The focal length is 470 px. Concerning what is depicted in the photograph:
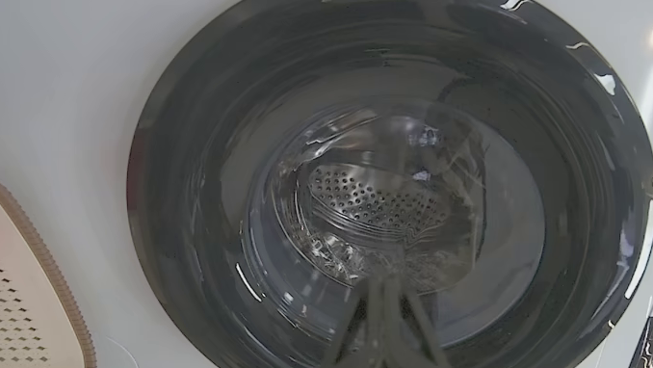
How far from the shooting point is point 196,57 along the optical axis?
1.458ft

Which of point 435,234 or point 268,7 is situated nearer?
point 268,7

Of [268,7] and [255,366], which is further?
[255,366]

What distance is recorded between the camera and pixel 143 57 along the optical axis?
481 millimetres

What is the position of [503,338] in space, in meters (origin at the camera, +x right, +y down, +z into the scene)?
(0.203, 0.177, 0.510)

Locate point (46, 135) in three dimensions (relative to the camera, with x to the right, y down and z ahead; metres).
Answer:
(-0.285, -0.048, 0.533)

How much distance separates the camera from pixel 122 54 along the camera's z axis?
484 mm

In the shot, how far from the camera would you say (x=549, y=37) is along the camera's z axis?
0.386 meters

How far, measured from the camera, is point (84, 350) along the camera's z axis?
54.7 centimetres

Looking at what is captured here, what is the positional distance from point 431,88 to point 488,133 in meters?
0.070

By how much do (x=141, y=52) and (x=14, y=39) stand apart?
0.127 m

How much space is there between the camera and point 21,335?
54.6 cm

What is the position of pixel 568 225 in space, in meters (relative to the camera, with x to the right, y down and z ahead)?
(0.238, 0.039, 0.442)

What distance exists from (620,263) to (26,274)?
0.610m

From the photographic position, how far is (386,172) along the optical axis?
51.1 centimetres

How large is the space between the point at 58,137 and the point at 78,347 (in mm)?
229

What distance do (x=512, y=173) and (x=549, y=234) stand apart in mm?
74

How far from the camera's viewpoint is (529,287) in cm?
48.6

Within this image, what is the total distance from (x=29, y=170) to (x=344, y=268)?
14.02 inches

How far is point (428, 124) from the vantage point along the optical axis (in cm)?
46.3
